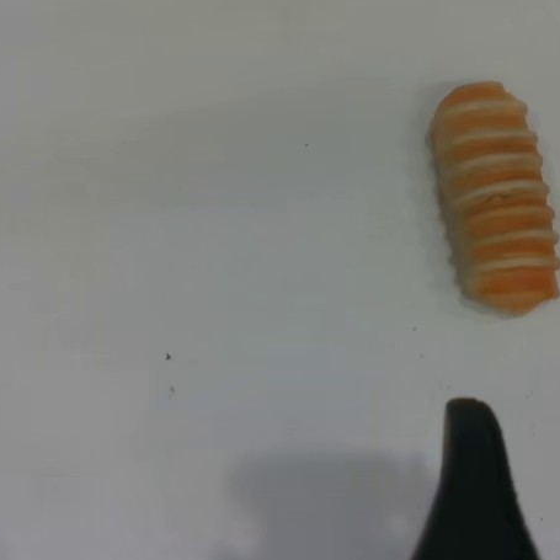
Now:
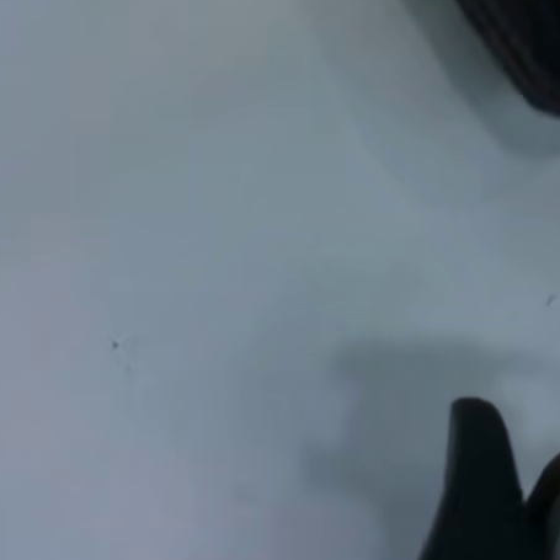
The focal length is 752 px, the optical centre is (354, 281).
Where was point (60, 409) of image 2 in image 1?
[82, 405]
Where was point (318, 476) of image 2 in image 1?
moved
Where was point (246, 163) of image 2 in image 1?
[377, 227]
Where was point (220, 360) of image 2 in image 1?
[274, 416]
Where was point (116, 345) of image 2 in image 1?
[170, 359]
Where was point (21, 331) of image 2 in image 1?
[77, 308]
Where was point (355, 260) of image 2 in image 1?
[453, 365]
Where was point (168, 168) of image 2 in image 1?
[296, 202]
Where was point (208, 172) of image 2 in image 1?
[335, 222]
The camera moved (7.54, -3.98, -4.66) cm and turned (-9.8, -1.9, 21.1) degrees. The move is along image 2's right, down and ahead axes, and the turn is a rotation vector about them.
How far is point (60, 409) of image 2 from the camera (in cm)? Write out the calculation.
Match in image 1: (82, 405)
Lens distortion: small
With the camera's turn undone = (82, 405) rotated by (9.8, 1.9, -21.1) degrees = (153, 359)
Disparity in x = 153 − 60 = 93 px
Pixels from centre = 153 − 354 = -201 px
Depth = (focal length × move right − pixels from centre × move ahead) ÷ disparity = (752 × 7.54 − (-201) × (-4.66)) ÷ 93 = (5670.08 − 936.66) ÷ 93 = 4733.42 ÷ 93 = 50.9 cm
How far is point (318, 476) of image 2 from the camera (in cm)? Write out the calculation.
Match in image 1: it moved, so can't triangulate
Depth by eye ≈ 10.4 cm
